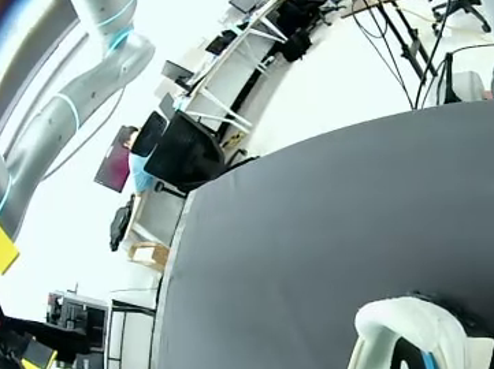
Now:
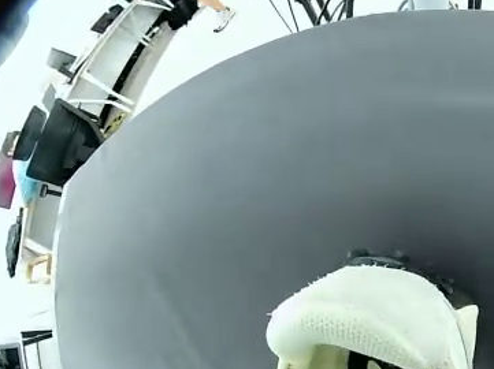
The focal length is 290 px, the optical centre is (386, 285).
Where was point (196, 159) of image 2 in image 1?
[315, 205]
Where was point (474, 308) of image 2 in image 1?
[491, 340]
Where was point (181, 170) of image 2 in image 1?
[303, 211]
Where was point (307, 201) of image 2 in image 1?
[393, 251]
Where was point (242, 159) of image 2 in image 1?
[351, 213]
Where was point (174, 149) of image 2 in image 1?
[297, 193]
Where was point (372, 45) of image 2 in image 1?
[447, 131]
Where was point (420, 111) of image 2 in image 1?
[475, 191]
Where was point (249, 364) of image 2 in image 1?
[336, 355]
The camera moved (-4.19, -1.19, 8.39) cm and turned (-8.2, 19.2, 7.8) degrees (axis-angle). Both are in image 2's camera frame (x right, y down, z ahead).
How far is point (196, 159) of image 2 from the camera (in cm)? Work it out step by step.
Same point in image 1: (315, 205)
Lens distortion: too large to triangulate
Estimated depth ≈ 21.5 cm
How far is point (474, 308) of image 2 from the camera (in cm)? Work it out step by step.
Same point in image 1: (491, 340)
Lens distortion: too large to triangulate
Estimated depth ≈ 16.3 cm
